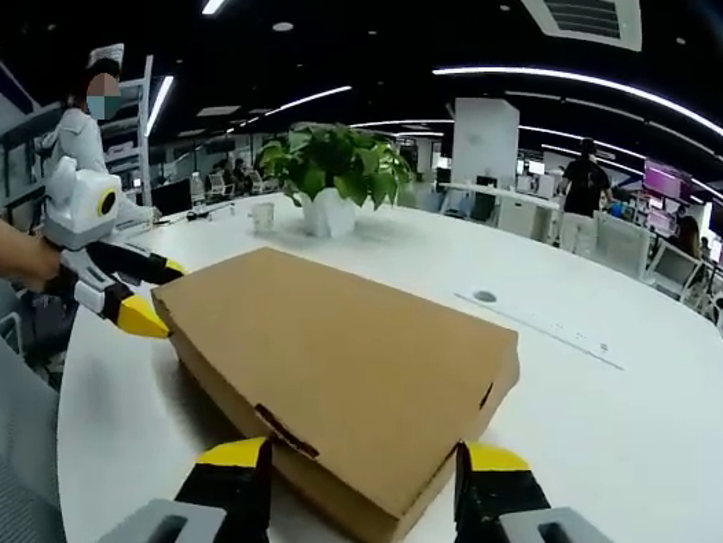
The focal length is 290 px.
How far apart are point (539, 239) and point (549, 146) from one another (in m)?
4.051

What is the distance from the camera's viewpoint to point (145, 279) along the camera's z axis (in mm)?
252

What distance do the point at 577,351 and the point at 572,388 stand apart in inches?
3.43

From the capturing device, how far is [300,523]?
0.422 ft

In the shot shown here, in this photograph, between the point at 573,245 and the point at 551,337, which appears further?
the point at 573,245

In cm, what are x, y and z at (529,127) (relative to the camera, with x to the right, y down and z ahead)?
(357.0, -323.8, 495.0)

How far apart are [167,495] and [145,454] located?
0.162 ft

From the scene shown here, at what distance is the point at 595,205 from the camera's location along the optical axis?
74.09 inches

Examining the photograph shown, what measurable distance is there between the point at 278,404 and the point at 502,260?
25.14 inches

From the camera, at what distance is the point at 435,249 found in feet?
2.223

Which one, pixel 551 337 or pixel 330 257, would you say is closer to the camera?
pixel 551 337

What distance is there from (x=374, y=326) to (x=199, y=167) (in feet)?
22.473

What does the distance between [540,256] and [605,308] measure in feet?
0.993

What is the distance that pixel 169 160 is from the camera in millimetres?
5075

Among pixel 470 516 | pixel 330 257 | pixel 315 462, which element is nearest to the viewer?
pixel 470 516

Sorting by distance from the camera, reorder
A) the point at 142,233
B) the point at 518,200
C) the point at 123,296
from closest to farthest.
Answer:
the point at 123,296 → the point at 142,233 → the point at 518,200

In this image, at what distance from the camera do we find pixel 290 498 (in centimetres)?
14.6

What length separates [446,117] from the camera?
5257mm

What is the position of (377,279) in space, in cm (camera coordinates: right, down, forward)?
(2.7, 1.4, 49.0)

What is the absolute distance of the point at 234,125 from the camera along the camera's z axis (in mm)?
5599

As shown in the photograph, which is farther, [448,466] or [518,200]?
[518,200]

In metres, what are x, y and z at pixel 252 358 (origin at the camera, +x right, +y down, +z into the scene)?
(-0.060, 0.046, 0.146)

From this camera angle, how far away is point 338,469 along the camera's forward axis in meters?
0.086
